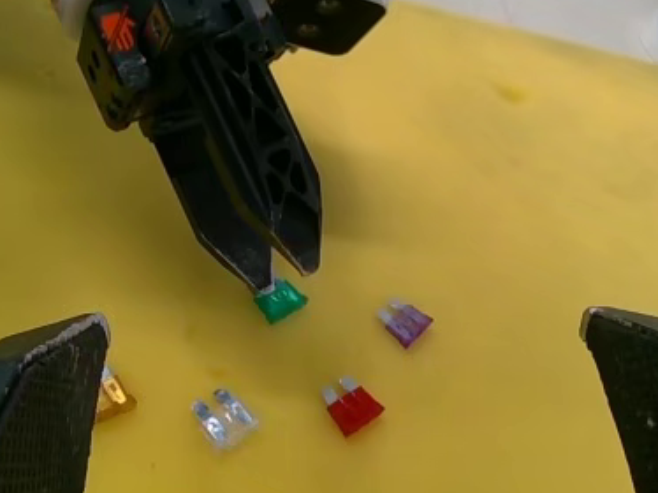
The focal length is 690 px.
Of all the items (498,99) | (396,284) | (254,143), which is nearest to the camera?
(254,143)

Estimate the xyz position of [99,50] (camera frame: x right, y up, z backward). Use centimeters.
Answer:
(-7.2, 6.1, -21.3)

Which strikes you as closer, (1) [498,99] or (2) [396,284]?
(2) [396,284]

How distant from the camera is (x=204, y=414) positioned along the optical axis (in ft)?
0.727

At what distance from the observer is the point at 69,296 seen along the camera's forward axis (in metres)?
0.231

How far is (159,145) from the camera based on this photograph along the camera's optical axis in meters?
0.240

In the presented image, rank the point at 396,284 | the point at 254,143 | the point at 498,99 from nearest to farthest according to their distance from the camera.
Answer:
the point at 254,143
the point at 396,284
the point at 498,99

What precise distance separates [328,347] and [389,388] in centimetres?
2.8

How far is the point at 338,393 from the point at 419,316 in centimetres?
4.9

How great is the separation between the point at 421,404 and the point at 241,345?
0.240ft

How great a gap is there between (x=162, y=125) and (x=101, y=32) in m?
0.038

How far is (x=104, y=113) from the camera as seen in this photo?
0.753ft

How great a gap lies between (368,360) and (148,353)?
0.086 m

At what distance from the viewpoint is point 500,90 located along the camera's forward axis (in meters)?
0.432

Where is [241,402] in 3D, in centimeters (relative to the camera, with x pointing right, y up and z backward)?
(-3.0, -5.4, -23.5)

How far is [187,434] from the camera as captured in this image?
8.71 inches

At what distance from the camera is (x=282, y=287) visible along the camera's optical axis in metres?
0.259

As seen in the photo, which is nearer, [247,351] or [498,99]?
[247,351]

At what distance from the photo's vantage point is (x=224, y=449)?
0.221m

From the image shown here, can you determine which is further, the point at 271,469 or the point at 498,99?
the point at 498,99

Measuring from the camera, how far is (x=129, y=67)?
0.206m

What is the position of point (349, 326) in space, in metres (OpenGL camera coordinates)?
(0.008, -0.032, -0.275)

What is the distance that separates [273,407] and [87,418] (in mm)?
152
